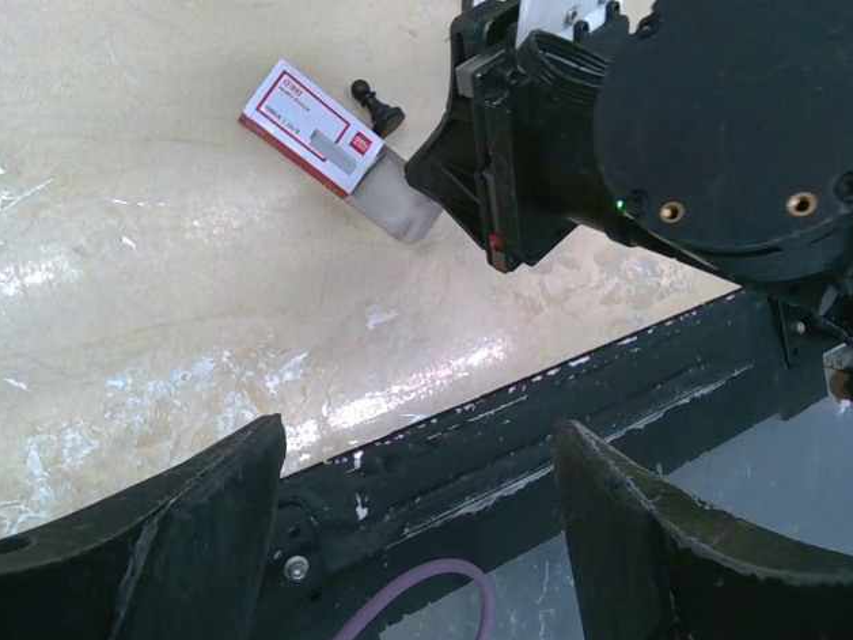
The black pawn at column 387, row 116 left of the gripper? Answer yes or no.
Yes.
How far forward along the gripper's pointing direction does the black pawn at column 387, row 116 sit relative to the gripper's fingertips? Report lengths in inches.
8.7
